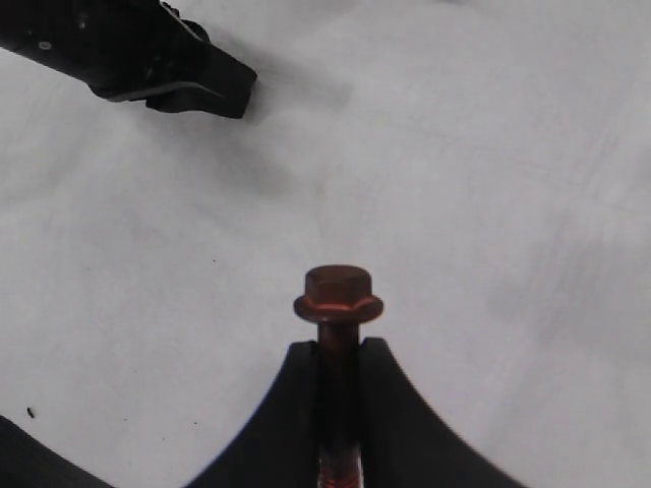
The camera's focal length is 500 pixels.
From where this photo was taken, how far away is the copper-coloured bolt @ (338, 306) in m? A rough figure will do.
0.10m.
how far between point (619, 207) and the copper-coloured bolt @ (338, 306)
Use m. A rough figure will do.
0.28m.
Please verify whether the lens is less than 0.05m from point (250, 463). Answer yes or no.
No.
Estimate how far from the lens point (144, 126) is. Use m. A rough figure will do.
0.38m.
i need the depth for point (204, 380)
Use m. A rough figure will do.
0.34m.
